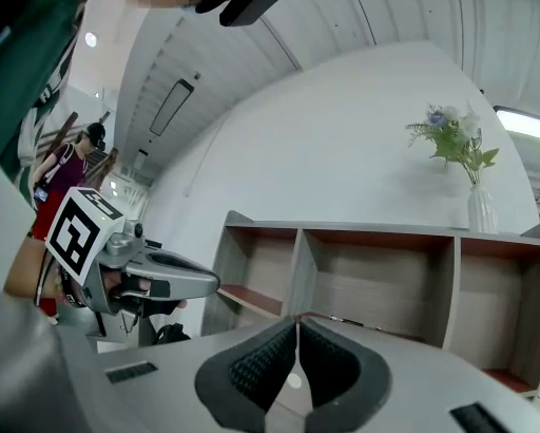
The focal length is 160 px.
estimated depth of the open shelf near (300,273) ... 12.9 inches.
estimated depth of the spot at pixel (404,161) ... 13.5 inches.
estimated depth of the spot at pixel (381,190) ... 14.2 inches.
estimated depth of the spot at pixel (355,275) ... 12.8 inches.
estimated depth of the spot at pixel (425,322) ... 7.3 inches.
